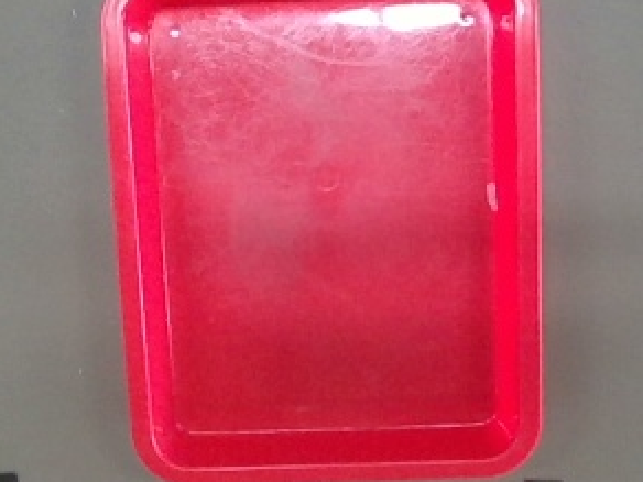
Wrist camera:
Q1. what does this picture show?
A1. an empty red tray with a scuffed, shiny base, seen from above on a plain grey surface.

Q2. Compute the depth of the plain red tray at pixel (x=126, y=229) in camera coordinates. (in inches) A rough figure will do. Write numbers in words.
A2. twenty-one inches

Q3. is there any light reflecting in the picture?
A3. yes, near the top

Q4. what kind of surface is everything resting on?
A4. a plain grey surface

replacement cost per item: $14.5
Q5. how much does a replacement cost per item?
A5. a replacement costs $14.5 per item.

